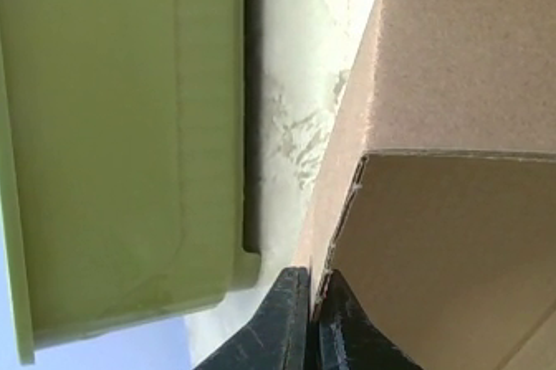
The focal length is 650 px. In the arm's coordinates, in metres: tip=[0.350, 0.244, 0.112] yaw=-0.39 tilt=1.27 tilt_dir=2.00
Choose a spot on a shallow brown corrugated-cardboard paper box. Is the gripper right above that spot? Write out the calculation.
Shallow brown corrugated-cardboard paper box: at (515, 212)
Spot straight below the gripper: (462, 265)
Offset right in the picture ≈ 0.009 m
Offset up in the picture ≈ 0.015 m
Picture right, in the arm's axes = (cos(yaw), sin(yaw)) = (cos(-0.39), sin(-0.39)) = (0.925, -0.380)
Picture up, in the arm's axes = (-sin(yaw), cos(yaw)) = (0.380, 0.925)
Move = offset right · picture right + offset up · picture up = 0.009 · (0.925, -0.380) + 0.015 · (0.380, 0.925) = (0.014, 0.010) m
New position = tip + move = (0.350, 0.244) + (0.014, 0.010) = (0.364, 0.254) m
Length of the move = √(0.014² + 0.010²) = 0.017 m
Lined up (within 0.02 m)? 0.017 < 0.02, so yes
